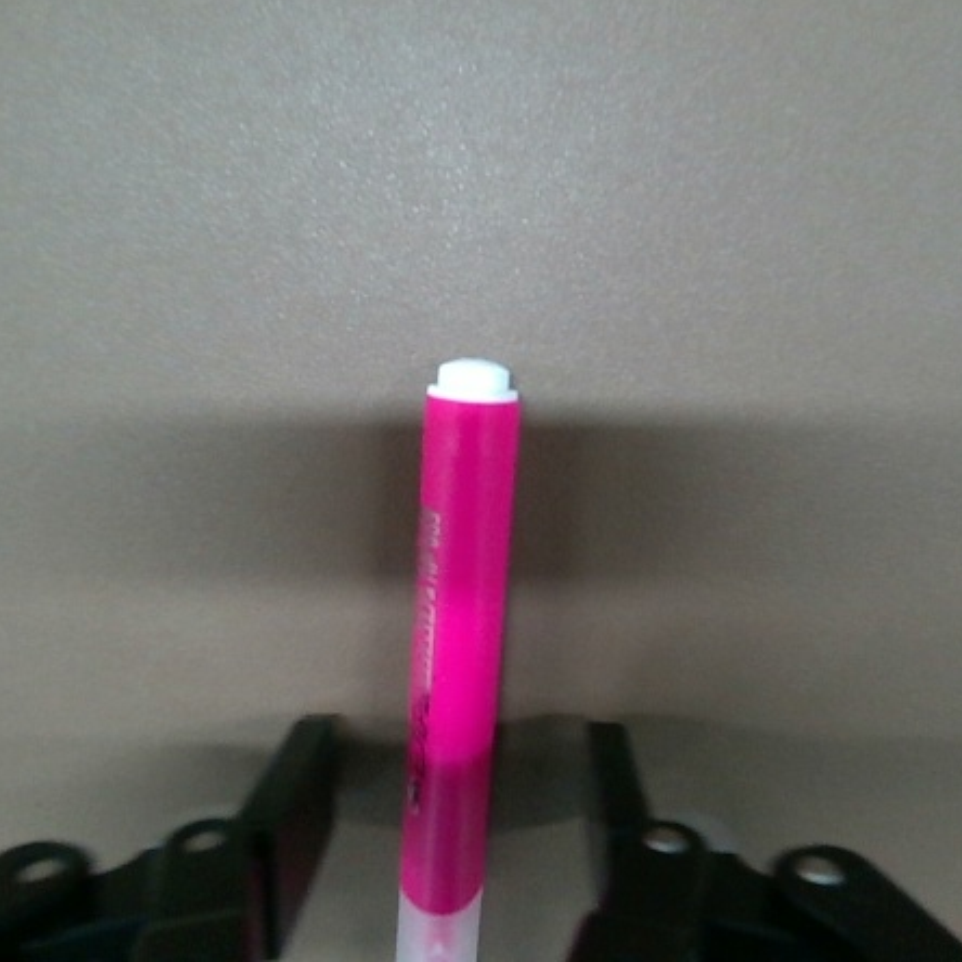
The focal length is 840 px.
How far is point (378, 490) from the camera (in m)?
0.143
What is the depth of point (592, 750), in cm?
14.5
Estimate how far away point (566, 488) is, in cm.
14.4
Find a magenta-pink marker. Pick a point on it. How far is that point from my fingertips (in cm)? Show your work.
Where the fingertips would meet: at (456, 768), depth ≈ 16.4 cm
Magenta-pink marker: at (471, 432), depth ≈ 12.9 cm
Forward = object depth − fingertip depth = 12.9 − 16.4 = -3.5 cm
Right of the fingertips ≈ 0.4 cm
Down from the fingertips ≈ -6.5 cm
Distance = √(forward² + right² + down²) = √((-3.5)² + 0.4² + (-6.5)²) = 7.4 cm
